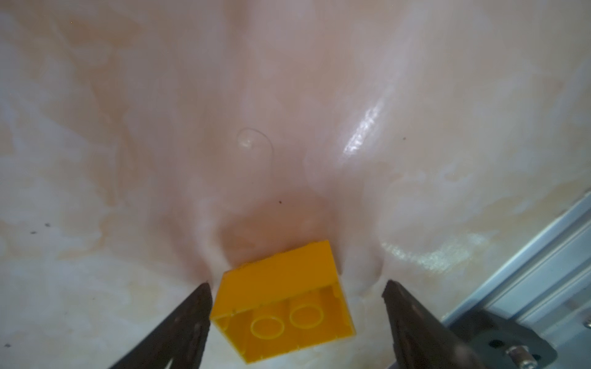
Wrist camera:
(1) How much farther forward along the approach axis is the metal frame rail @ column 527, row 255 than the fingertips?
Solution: 0.014 meters
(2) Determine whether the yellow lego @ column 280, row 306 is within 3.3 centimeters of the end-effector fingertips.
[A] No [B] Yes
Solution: B
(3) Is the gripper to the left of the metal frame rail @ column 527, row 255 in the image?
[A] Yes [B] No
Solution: A
